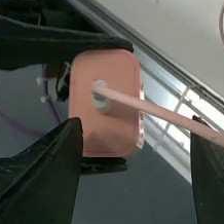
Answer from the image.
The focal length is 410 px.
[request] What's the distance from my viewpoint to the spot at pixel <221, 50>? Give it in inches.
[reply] Estimated at 16.0 inches.
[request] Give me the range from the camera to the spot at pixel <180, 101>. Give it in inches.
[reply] The camera is 17.7 inches from the spot at pixel <180, 101>.
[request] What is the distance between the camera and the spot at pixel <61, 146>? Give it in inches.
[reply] Looks like 4.8 inches.
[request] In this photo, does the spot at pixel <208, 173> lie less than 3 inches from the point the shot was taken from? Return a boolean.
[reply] False
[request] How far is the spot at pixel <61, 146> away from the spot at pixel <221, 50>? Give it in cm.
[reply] About 32.2 centimeters.
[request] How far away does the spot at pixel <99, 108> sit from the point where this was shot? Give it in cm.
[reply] I'd say 15.6 centimeters.
